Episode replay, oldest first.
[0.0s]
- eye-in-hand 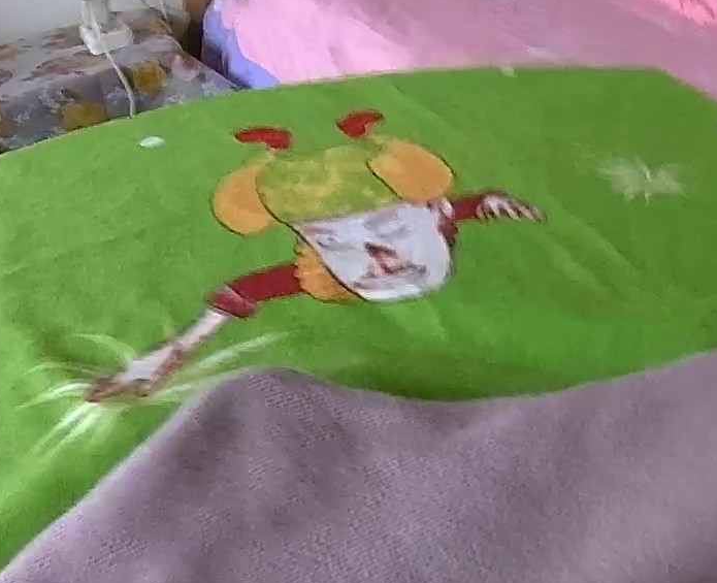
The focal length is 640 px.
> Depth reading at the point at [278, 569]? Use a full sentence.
Seen from the camera, the point at [278, 569] lies at a depth of 10.6 centimetres.
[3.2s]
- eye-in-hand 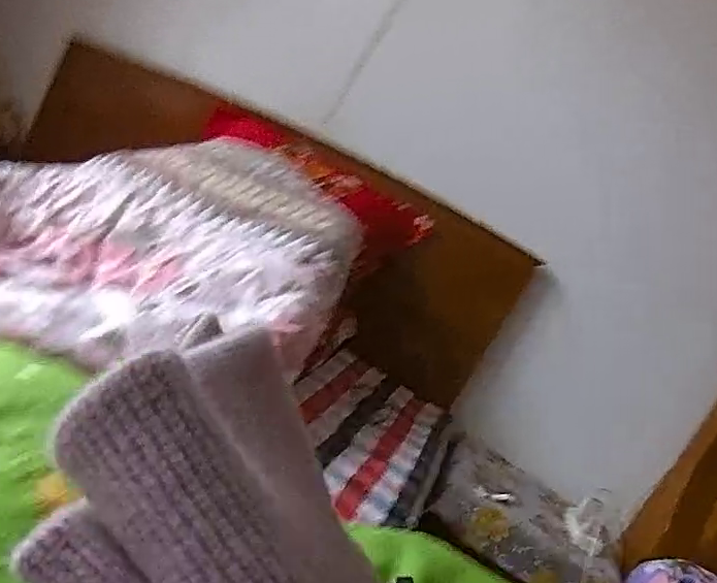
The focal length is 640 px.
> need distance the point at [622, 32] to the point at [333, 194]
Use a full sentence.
The actual distance between the point at [622, 32] and the point at [333, 194] is close to 88.7 centimetres.
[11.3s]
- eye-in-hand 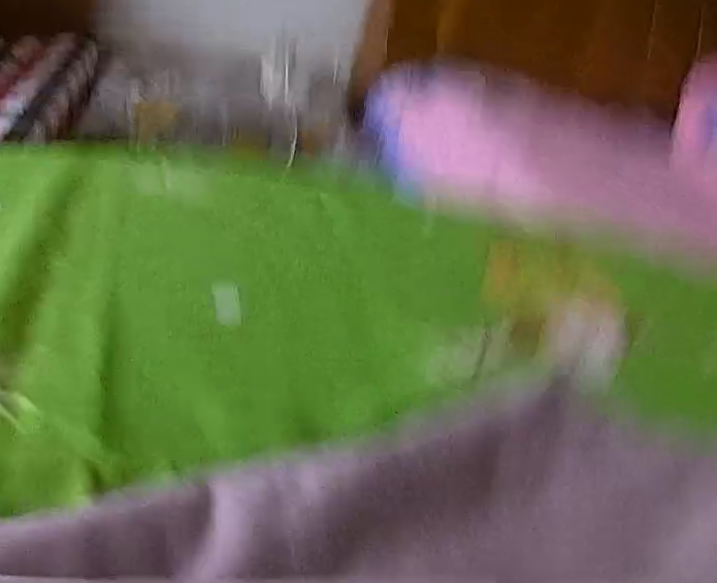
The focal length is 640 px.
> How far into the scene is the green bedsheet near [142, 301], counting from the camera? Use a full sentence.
The distance from the camera to the green bedsheet near [142, 301] is 25.7 centimetres.
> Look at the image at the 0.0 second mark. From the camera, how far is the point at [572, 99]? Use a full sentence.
The camera sees the point at [572, 99] at a depth of 33.6 centimetres.
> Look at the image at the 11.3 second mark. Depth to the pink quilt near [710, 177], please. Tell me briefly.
The pink quilt near [710, 177] sits 133.2 centimetres from the camera.
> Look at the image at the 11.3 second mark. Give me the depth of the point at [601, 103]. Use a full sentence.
The distance from the camera to the point at [601, 103] comes out to 145.8 centimetres.
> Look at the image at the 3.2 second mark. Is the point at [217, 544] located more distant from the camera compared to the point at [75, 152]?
nope
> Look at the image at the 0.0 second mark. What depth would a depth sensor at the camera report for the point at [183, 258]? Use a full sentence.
Relative to the camera, the point at [183, 258] sits at a depth of 20.4 centimetres.
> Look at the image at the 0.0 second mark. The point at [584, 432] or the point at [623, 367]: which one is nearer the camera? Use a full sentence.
Between the point at [584, 432] and the point at [623, 367], the lens is nearest to the point at [584, 432].
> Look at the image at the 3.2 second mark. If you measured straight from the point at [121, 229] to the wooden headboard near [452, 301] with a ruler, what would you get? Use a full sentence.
Going straight from the point at [121, 229] to the wooden headboard near [452, 301] covers 81.8 centimetres.
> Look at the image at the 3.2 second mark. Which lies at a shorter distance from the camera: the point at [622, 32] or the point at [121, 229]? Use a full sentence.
Comparing how far the point at [622, 32] and the point at [121, 229] are from the camera, the nearer is the point at [121, 229].
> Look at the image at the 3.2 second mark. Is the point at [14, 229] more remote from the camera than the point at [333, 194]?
nope
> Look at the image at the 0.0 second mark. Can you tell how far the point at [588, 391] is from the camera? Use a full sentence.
By my estimate, the point at [588, 391] is 14.3 centimetres from the camera.
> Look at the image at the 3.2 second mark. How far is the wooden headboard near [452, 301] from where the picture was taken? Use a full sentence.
By my estimate, the wooden headboard near [452, 301] is 159.7 centimetres from the camera.
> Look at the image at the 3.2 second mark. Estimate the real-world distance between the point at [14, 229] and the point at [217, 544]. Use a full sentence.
The 3D distance between the point at [14, 229] and the point at [217, 544] comes to 126.0 centimetres.
